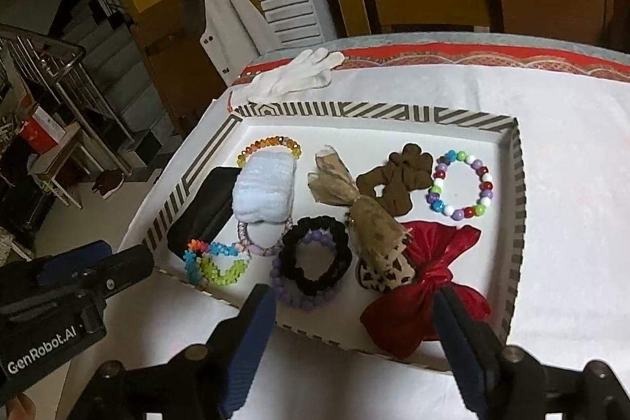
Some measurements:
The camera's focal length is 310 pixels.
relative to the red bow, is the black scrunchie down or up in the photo up
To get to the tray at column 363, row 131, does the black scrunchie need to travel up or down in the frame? up
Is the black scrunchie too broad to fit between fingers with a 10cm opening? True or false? False
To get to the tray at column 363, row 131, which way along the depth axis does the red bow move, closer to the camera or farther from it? farther
